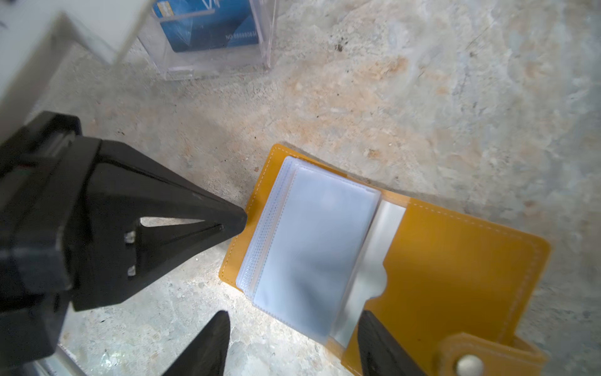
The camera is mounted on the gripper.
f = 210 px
(1) please estimate depth for point x=311, y=187
Use meters.
Solution: 0.145 m
(2) What's the camera's distance to point x=175, y=201? Use meters.
Solution: 0.101 m
(3) Quick one: depth of point x=470, y=260? Use meters.
Solution: 0.110 m
(4) Given 0.2 m, is point x=348, y=126 nearer the camera than that? Answer yes or no.
Solution: yes
(5) is point x=384, y=120 behind point x=50, y=263 depth-wise
Answer yes or no.
Solution: yes
(6) Estimate the distance between the camera and point x=392, y=154. Use meters.
Solution: 0.147 m
(7) I'd like to know the distance between point x=311, y=187 and point x=470, y=260. Use meters.
Solution: 0.094 m
(8) how far point x=175, y=201 from point x=348, y=126
Use meters.
Solution: 0.124 m
